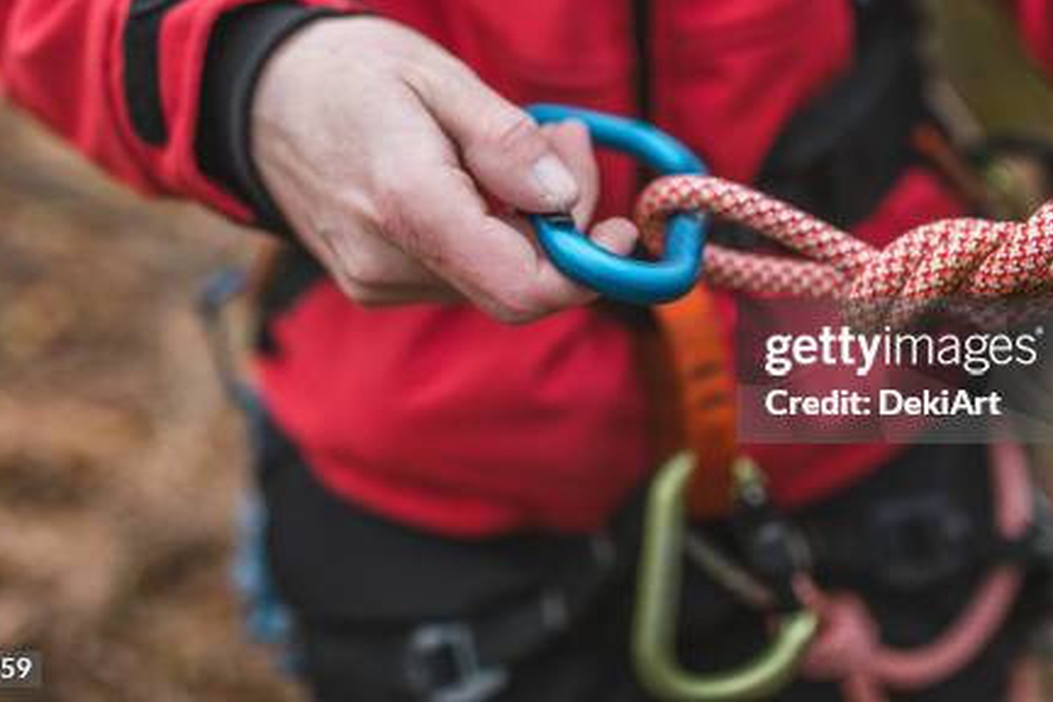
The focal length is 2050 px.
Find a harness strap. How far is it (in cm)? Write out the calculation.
Location: (698, 396)
Opposite edges: (686, 296), (712, 517)
Size in the image = sqrt((712 - 686)^2 + (517 - 296)^2) = 223 px
Actual size: about 8.7 cm
Depth = focal length * actual size / size in the image = 2050 * 8.7 / 223 = 80.0 cm
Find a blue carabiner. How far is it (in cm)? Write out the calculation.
Location: (603, 259)
Opposite edges: (603, 113), (647, 303)
Size in the image = sqrt((647 - 603)^2 + (303 - 113)^2) = 195 px
Actual size: about 6.3 cm
Depth = focal length * actual size / size in the image = 2050 * 6.3 / 195 = 66.2 cm
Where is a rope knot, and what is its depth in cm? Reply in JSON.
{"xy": [993, 257], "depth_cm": 66.3}
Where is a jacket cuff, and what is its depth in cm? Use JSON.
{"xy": [191, 64], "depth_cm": 72.7}
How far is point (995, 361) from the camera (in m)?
0.70
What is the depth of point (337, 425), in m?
0.88
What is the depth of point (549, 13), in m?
0.79
